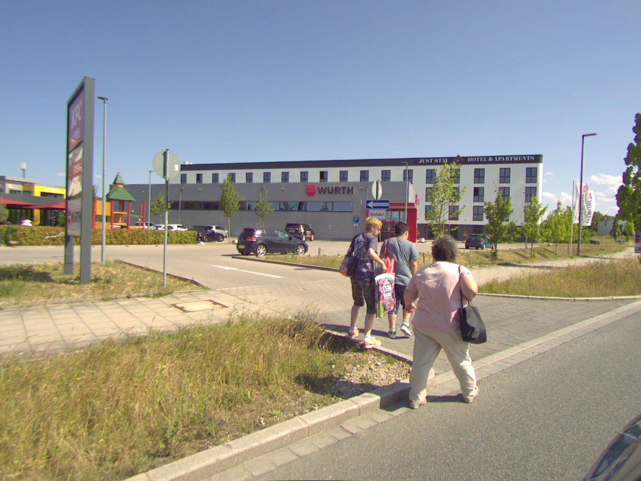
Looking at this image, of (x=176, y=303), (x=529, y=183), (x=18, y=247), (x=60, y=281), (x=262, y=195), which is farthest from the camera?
(x=529, y=183)

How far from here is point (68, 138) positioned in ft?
33.6

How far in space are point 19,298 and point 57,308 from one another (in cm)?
93

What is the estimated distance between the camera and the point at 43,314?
6170 millimetres

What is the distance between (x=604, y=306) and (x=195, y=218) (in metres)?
49.7

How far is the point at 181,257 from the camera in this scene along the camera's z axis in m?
19.1

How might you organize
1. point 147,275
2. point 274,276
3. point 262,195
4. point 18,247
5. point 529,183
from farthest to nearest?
point 529,183, point 262,195, point 18,247, point 274,276, point 147,275

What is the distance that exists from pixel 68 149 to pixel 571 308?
12.4 meters

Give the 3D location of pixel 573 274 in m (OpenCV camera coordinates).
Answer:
(7.73, 0.99, 12.37)

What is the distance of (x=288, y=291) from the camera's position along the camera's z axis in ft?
29.1

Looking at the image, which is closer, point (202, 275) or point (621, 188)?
point (202, 275)

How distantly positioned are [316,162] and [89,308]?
2900 inches

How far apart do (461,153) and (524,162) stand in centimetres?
1014

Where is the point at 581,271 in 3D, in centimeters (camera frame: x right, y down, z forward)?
(821, 92, 1268)

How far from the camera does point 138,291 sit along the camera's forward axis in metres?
8.05

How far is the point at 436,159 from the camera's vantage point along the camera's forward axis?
71758 mm

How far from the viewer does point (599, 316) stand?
7.44 meters

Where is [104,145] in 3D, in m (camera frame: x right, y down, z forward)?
(-8.03, -3.40, 14.58)

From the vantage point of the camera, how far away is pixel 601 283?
1066 centimetres

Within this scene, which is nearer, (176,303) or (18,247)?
(176,303)

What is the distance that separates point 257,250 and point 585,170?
20.0 m

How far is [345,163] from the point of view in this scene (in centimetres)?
7686

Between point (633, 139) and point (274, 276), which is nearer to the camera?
point (274, 276)
